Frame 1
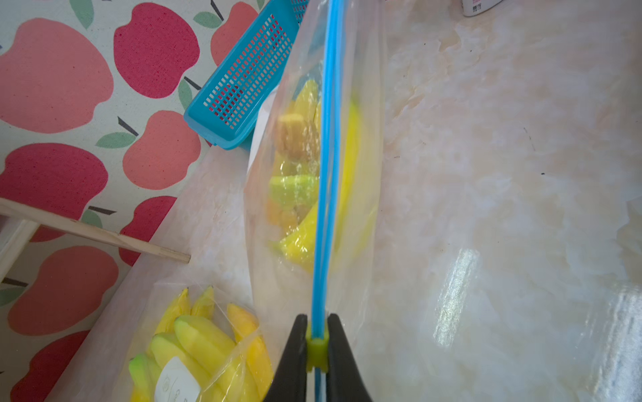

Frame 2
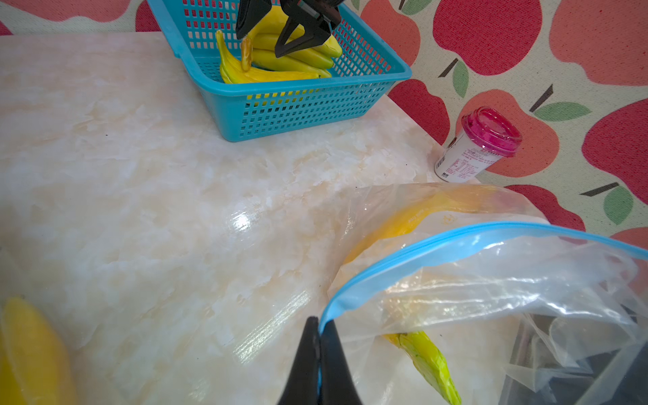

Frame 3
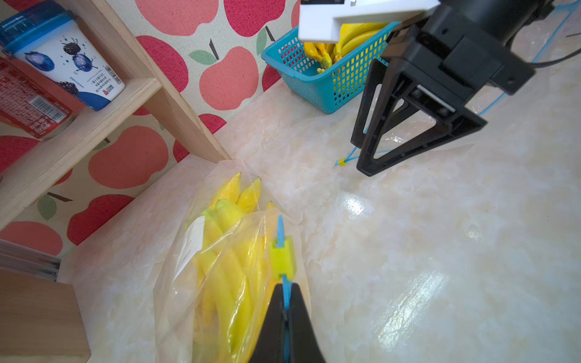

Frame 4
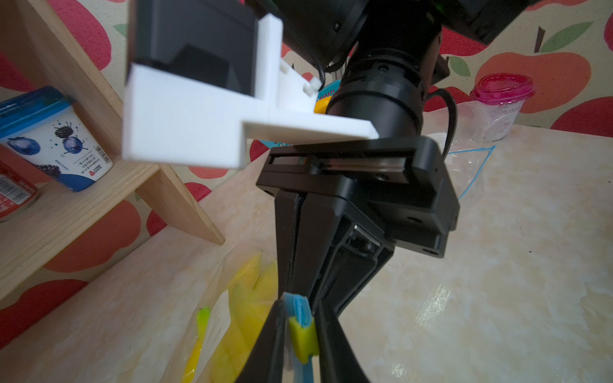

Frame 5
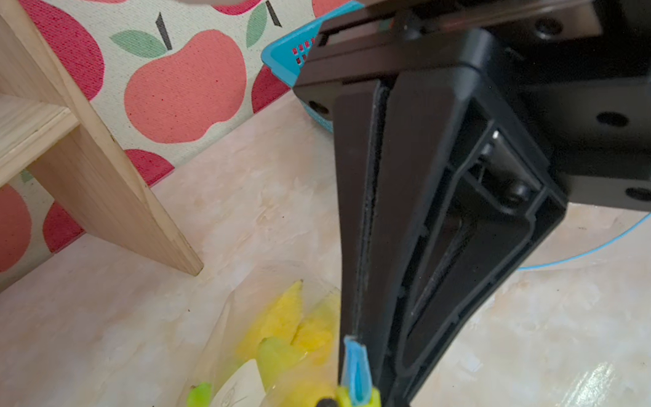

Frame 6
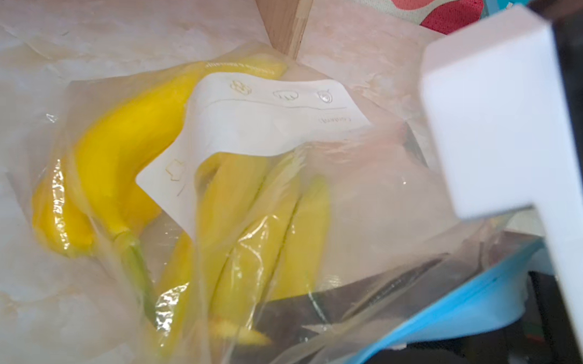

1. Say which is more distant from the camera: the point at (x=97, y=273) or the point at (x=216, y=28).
The point at (x=216, y=28)
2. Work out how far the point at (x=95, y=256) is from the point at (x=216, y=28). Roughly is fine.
27 centimetres
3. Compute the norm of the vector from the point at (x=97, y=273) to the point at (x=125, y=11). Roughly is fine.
27 centimetres
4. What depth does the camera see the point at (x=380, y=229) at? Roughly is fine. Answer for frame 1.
27 centimetres
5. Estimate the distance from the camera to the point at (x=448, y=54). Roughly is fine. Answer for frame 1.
34 centimetres
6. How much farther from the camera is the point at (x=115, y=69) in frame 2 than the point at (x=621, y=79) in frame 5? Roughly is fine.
25 centimetres
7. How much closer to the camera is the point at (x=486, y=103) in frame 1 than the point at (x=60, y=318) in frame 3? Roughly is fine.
8 centimetres
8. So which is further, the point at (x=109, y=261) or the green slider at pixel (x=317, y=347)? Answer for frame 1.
The point at (x=109, y=261)
